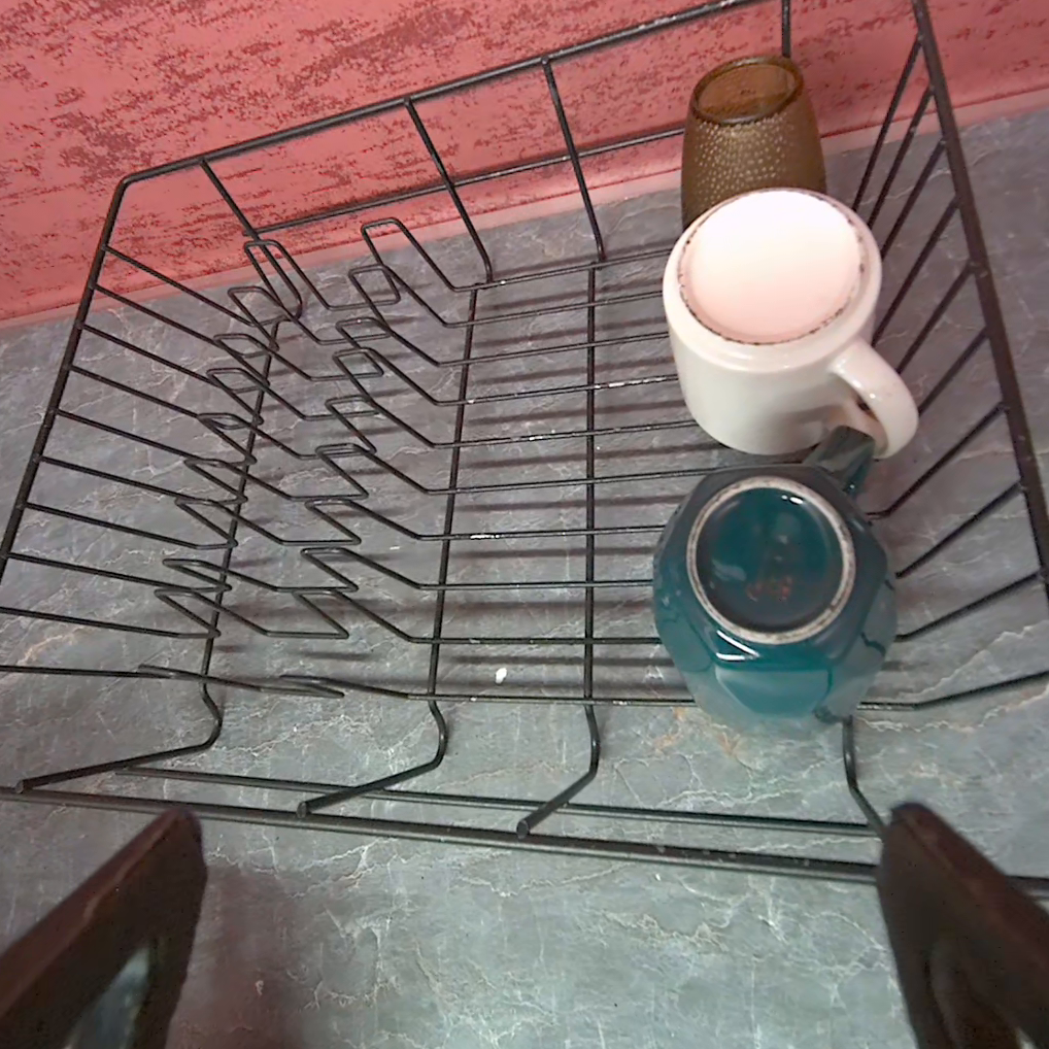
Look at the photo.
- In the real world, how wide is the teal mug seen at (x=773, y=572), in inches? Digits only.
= 2.7
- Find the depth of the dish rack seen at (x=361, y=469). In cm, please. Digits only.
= 43.6
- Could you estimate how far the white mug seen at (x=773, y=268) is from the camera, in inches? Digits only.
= 10.7
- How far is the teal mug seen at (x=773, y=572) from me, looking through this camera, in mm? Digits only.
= 201
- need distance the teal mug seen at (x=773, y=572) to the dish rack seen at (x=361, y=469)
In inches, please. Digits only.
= 11.6
